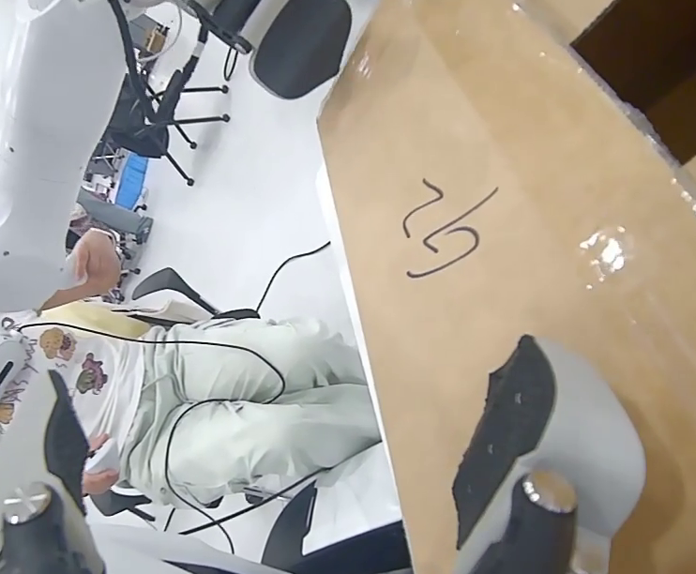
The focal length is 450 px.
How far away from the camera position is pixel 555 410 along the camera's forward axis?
8.2cm

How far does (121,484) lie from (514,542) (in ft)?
3.16

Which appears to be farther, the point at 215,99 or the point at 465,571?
the point at 215,99

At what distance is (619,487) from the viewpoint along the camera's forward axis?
0.08 meters

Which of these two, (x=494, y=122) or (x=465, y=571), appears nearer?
(x=465, y=571)

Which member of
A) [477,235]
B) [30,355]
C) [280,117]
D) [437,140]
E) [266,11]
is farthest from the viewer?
[280,117]

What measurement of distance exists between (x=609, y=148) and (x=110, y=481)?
3.217 feet

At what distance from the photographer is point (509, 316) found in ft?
0.44

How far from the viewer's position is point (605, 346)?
0.11 m

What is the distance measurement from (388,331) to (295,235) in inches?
70.48

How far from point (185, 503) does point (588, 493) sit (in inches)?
35.16

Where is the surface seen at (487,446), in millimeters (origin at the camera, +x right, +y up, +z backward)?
(27, -32, -89)

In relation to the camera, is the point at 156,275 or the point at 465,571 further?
the point at 156,275

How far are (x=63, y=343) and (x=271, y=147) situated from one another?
1.89 metres

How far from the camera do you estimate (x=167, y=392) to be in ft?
2.82

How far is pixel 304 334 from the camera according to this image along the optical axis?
2.814 feet

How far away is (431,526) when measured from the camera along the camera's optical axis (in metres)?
0.13

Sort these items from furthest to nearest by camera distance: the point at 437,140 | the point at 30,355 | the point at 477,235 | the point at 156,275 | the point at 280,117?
the point at 280,117 > the point at 156,275 > the point at 30,355 > the point at 437,140 > the point at 477,235

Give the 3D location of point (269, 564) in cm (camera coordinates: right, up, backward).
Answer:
(-15.2, -53.4, -78.4)

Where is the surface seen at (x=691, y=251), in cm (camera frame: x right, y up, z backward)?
(7.4, 0.8, -10.4)

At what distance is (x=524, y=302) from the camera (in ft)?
0.43

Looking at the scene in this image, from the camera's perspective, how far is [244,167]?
8.934 ft

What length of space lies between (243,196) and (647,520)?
2623mm
